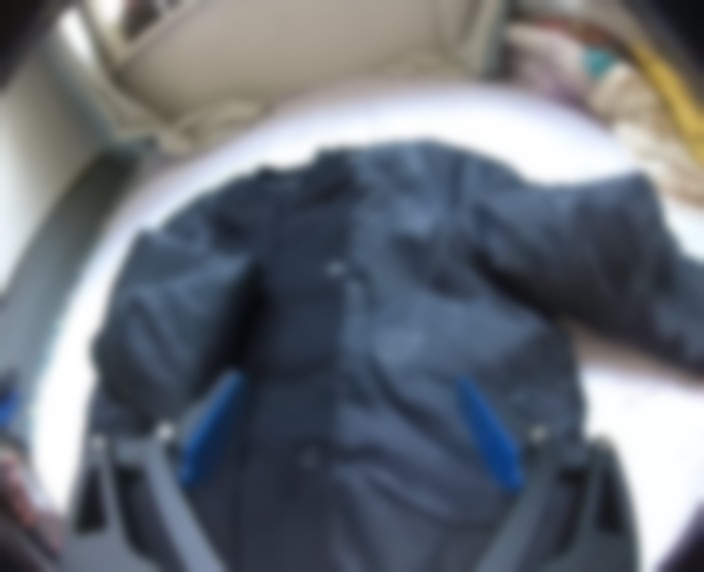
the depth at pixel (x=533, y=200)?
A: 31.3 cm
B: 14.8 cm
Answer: B
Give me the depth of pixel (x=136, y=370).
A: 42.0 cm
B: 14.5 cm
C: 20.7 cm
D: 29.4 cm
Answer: B
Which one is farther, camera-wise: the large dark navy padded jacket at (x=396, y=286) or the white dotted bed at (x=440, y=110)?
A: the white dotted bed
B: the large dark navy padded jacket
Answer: A
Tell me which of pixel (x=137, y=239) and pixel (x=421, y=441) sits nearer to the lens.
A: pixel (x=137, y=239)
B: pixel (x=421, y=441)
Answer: B
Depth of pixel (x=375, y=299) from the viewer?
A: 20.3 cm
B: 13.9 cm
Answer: A
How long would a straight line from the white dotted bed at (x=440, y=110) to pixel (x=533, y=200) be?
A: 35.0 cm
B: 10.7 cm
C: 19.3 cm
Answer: A
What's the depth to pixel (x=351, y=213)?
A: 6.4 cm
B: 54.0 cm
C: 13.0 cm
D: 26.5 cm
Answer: D
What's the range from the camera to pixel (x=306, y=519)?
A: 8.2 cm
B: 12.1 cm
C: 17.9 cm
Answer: B
